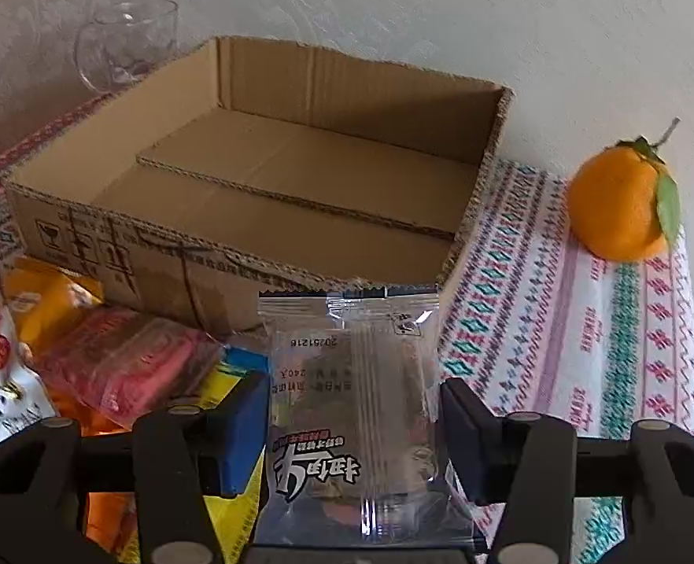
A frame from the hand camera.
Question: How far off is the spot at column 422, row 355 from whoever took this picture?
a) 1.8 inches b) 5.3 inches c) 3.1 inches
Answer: b

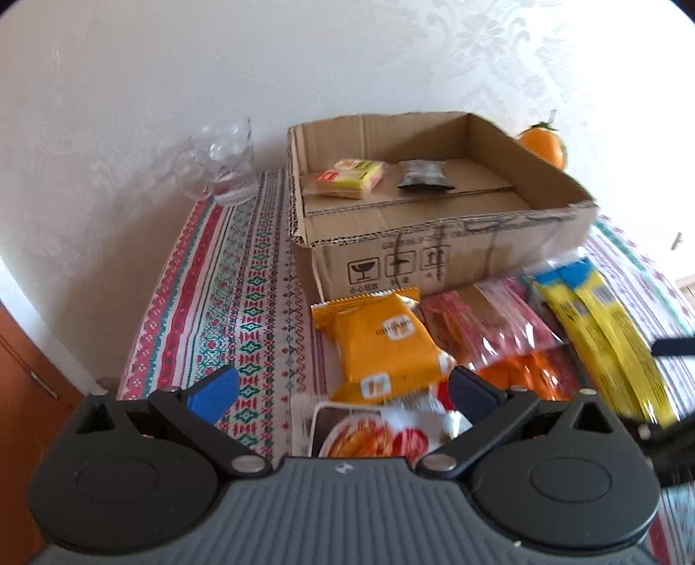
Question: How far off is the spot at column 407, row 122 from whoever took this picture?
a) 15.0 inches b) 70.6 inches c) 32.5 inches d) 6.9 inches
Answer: a

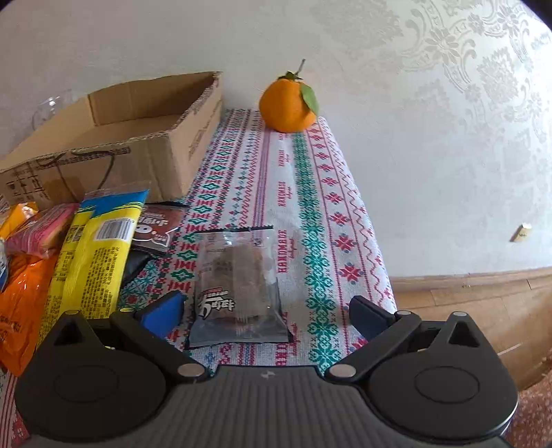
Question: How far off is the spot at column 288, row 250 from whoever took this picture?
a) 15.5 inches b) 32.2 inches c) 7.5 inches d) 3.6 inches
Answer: c

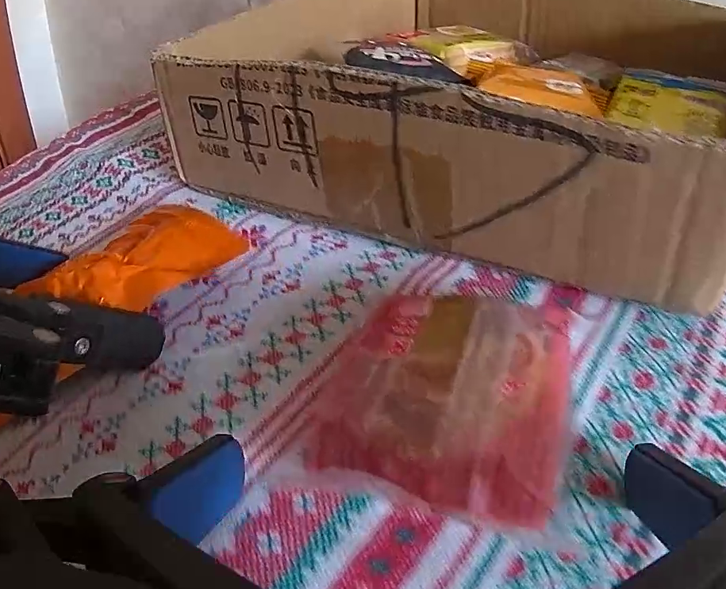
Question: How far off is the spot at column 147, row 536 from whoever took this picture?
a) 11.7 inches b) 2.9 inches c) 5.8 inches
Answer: b

